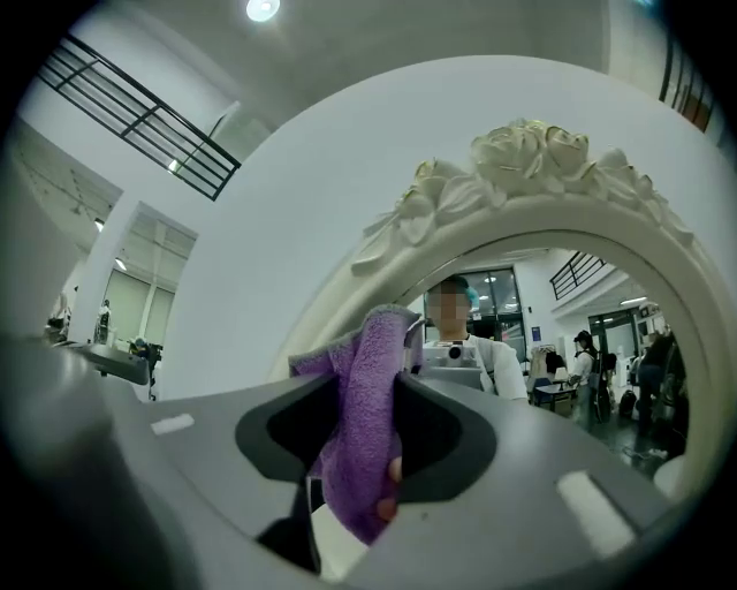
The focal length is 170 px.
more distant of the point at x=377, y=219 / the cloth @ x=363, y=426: the point at x=377, y=219
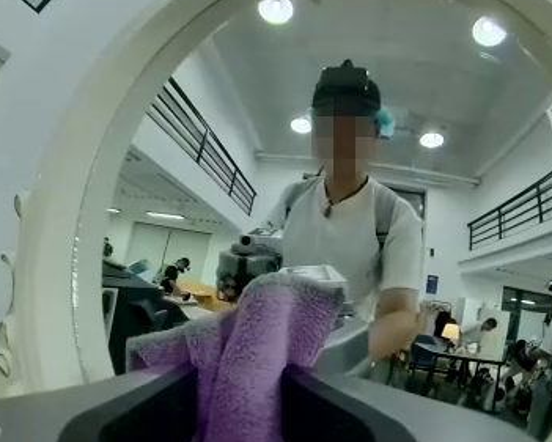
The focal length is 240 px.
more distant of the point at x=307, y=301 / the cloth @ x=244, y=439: the point at x=307, y=301
